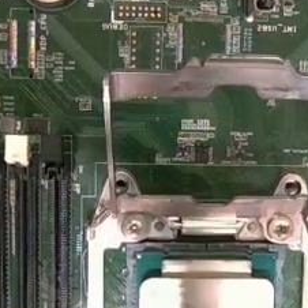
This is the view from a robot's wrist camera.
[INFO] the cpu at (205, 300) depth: 171mm
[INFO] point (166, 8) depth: 172mm
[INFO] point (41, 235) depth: 175mm
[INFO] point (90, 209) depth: 175mm
